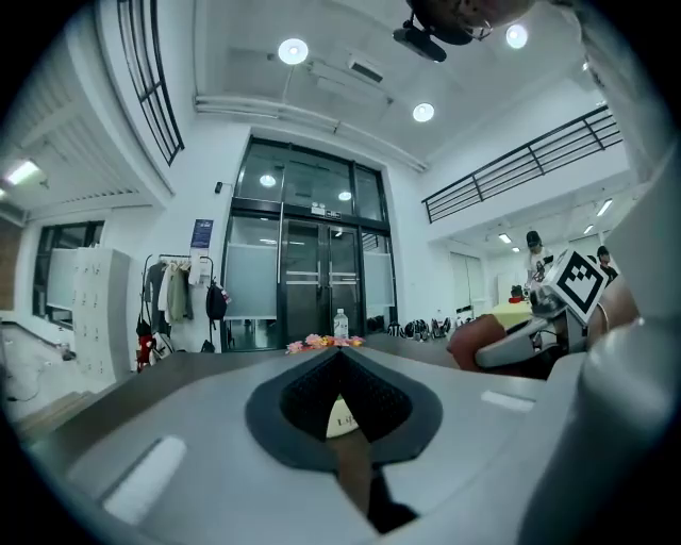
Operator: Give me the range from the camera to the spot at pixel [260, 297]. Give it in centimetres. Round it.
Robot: 247 cm
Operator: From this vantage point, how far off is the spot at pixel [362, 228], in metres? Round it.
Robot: 3.54 m
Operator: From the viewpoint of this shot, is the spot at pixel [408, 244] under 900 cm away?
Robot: Yes
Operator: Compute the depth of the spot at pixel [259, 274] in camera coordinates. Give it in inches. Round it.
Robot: 99 in
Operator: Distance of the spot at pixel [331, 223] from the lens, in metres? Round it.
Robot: 3.22 m
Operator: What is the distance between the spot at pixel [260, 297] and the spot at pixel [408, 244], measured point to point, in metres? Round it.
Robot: 3.34 m
